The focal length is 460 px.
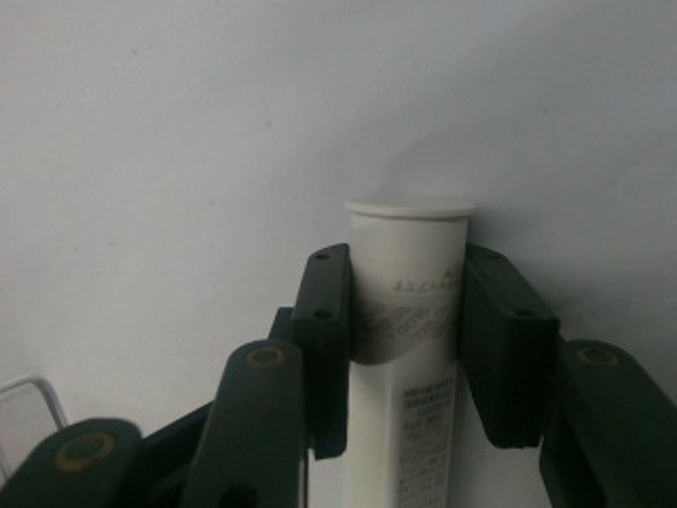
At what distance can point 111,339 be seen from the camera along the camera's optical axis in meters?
0.15

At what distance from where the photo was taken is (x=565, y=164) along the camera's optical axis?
0.09m

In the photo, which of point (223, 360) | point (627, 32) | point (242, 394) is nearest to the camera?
point (242, 394)

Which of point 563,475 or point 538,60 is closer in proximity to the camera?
point 563,475

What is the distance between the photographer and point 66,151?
14.6cm

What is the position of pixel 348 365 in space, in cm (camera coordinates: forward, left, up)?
(7.4, -0.2, -1.8)

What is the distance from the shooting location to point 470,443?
104mm

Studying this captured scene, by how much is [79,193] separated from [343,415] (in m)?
0.12

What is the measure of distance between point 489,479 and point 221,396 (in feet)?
0.25

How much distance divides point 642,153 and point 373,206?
2.09 inches

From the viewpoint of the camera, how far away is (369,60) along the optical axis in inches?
4.10

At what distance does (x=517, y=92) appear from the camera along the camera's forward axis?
9.3 cm

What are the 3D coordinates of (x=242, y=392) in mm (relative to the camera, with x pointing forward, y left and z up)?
(62, 13, -19)

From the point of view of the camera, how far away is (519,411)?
2.84 inches

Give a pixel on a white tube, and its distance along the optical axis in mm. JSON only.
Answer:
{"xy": [411, 240], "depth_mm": 81}

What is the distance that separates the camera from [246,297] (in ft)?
0.42

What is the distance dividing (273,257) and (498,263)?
0.06 metres
